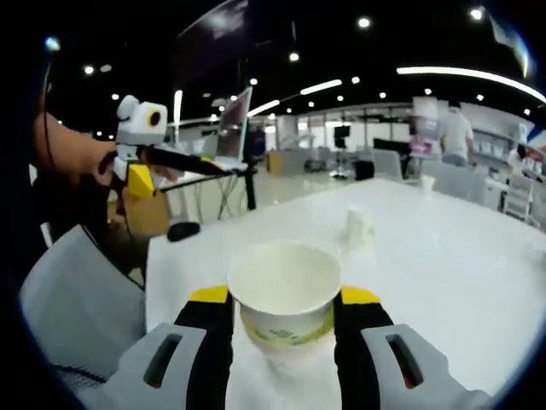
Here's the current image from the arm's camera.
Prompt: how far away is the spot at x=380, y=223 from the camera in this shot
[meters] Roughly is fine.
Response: 0.4 metres

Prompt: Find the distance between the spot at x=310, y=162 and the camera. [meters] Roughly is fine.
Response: 5.7 metres

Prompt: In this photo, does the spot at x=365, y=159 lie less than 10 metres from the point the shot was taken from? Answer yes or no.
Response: yes

